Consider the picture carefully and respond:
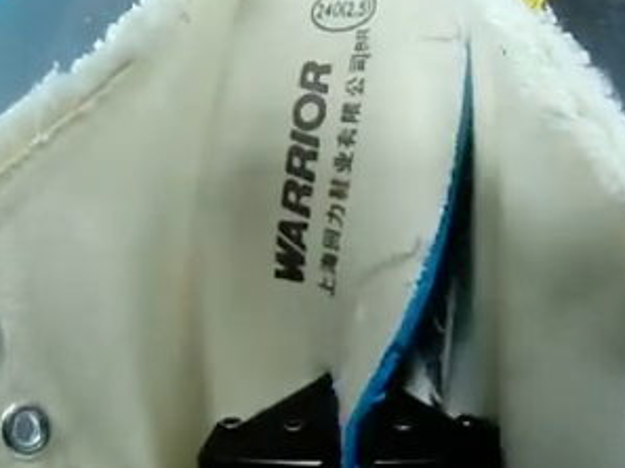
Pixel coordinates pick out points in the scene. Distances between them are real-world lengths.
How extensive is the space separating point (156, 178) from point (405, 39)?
0.197 ft

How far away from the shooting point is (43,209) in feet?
0.209

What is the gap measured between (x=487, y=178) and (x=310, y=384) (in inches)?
2.30

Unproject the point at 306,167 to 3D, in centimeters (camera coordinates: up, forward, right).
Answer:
(1.5, 9.8, -0.1)

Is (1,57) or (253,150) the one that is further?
(1,57)

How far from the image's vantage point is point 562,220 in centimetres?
5.8

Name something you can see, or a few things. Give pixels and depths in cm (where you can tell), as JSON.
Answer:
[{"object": "insole", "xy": [295, 127], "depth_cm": 9.9}, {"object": "shoe", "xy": [85, 277]}]

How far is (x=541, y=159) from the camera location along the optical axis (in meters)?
0.061

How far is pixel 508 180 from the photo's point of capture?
7.0cm

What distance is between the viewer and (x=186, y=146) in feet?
0.306

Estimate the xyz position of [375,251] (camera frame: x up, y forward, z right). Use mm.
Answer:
(-4, 93, 13)

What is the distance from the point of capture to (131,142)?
80 millimetres

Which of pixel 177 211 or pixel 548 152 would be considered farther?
pixel 177 211

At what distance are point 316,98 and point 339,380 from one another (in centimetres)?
6.4

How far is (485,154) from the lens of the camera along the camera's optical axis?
77 millimetres

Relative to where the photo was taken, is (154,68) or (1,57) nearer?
(154,68)

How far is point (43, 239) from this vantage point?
6.4 cm
